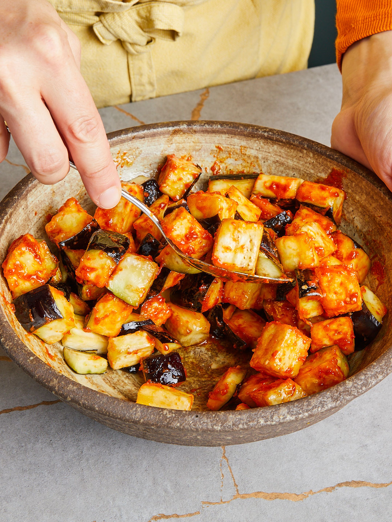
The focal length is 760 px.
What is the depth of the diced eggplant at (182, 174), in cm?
42.4
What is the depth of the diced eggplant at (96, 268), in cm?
37.7
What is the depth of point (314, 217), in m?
0.407
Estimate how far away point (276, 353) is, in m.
0.361
